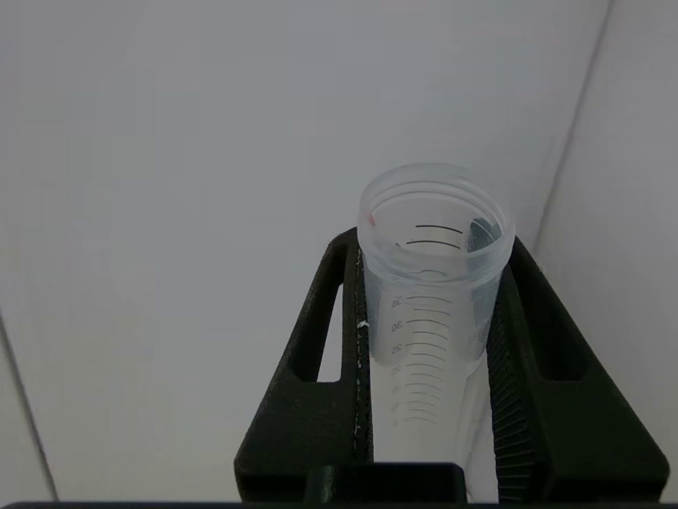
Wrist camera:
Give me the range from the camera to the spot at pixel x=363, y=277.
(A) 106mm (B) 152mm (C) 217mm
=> (B) 152mm
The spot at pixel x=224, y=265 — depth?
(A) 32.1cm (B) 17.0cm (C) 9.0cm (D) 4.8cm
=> (A) 32.1cm
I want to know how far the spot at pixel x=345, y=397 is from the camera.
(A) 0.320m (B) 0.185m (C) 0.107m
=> (C) 0.107m
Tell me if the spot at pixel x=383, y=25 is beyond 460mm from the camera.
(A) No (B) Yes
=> (A) No
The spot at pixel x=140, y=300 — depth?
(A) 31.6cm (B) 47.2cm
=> (A) 31.6cm
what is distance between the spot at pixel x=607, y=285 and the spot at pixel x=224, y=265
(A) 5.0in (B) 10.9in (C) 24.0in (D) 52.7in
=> (B) 10.9in
